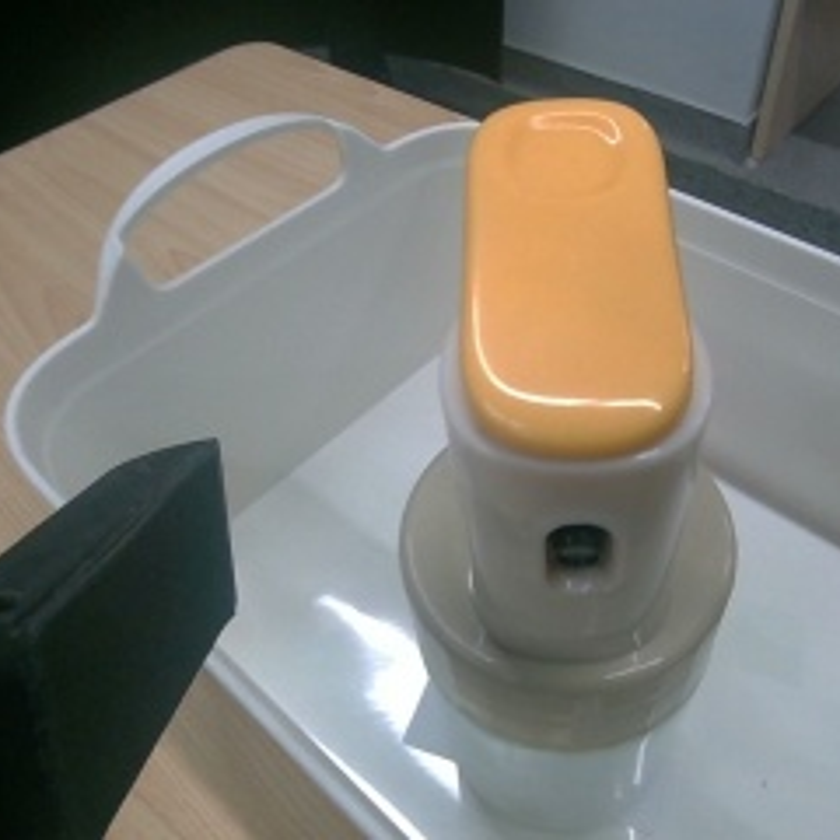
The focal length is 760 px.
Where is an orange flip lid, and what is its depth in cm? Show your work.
Location: (575, 327)
Endpoints: (467, 280), (680, 280)
Size in pixels = 680 − 467 = 213 px
Real size ≈ 2.6 cm
Distance = focal length × real size / size in pixels = 760 × 2.6 / 213 = 9.3 cm
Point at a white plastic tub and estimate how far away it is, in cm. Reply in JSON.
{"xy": [831, 743], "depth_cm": 21.1}
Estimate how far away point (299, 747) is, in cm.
13.1
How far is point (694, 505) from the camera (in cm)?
13.5
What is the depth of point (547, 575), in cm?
10.4
